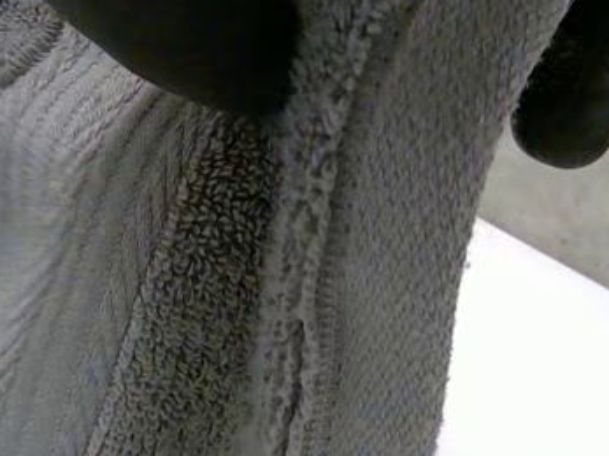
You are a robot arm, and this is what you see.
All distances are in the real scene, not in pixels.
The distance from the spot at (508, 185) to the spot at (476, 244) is 7.2 cm.
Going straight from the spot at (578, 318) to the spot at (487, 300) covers 8.1 cm.
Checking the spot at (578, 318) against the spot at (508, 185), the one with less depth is the spot at (578, 318).
